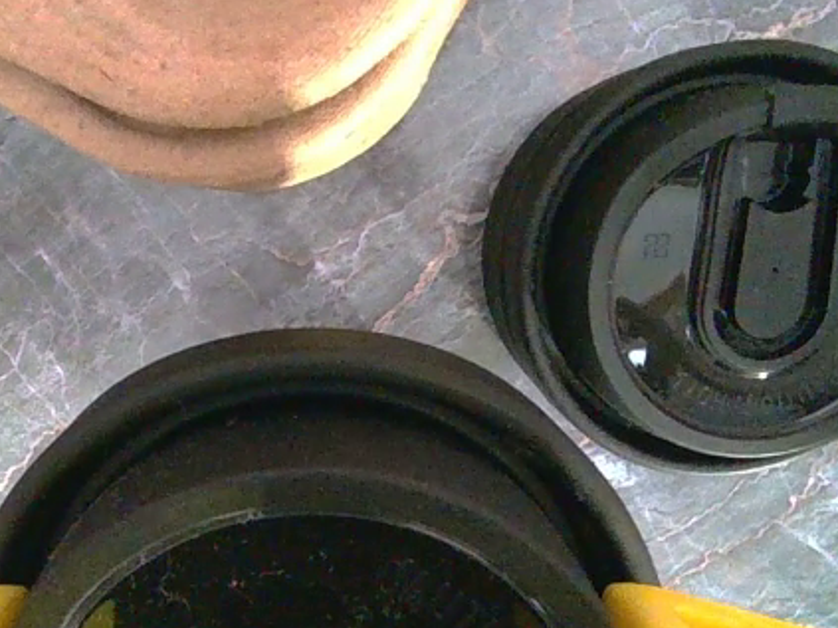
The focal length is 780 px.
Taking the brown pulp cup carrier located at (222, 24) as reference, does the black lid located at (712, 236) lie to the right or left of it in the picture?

right

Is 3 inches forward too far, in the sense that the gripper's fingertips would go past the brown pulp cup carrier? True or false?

True.

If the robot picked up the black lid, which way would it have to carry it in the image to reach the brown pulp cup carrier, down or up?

up

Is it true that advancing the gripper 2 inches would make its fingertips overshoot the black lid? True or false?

False.

